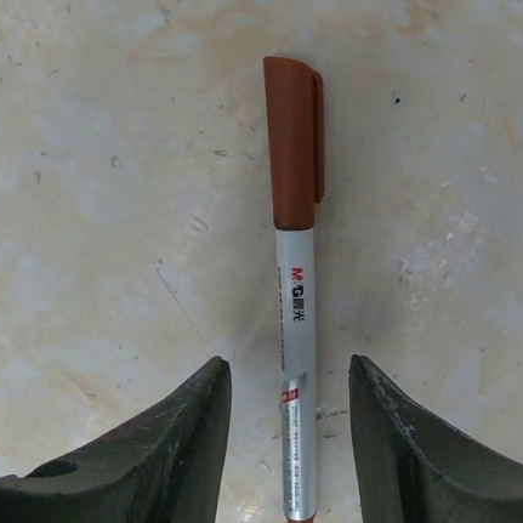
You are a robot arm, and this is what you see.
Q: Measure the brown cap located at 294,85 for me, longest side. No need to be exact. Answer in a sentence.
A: The length of the brown cap located at 294,85 is about 4cm.
